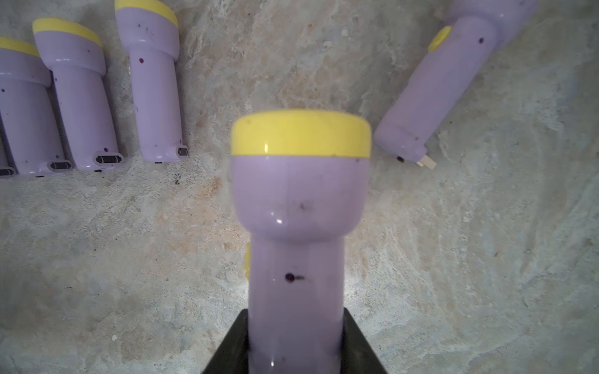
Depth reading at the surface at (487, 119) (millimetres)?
roughly 175 millimetres

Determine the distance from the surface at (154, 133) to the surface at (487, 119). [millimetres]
roughly 290 millimetres

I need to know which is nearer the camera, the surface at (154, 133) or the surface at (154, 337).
the surface at (154, 133)

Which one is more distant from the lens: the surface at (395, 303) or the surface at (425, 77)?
the surface at (395, 303)

